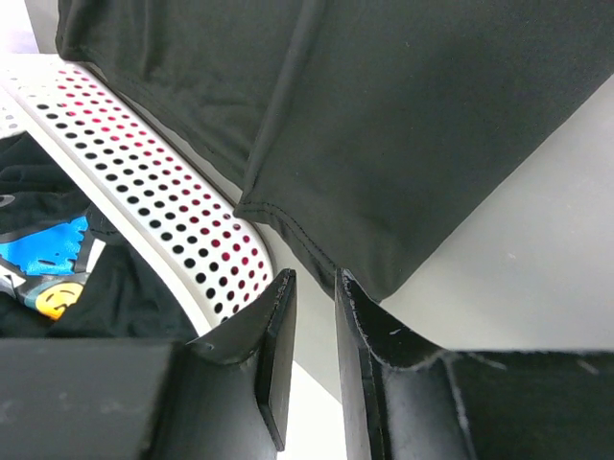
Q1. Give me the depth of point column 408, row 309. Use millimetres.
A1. roughly 232 millimetres

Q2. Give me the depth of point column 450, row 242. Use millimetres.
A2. roughly 190 millimetres

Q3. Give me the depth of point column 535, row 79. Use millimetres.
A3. roughly 131 millimetres

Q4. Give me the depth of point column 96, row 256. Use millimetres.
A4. roughly 258 millimetres

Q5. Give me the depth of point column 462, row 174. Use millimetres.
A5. roughly 165 millimetres

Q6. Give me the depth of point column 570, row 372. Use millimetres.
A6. roughly 32 millimetres

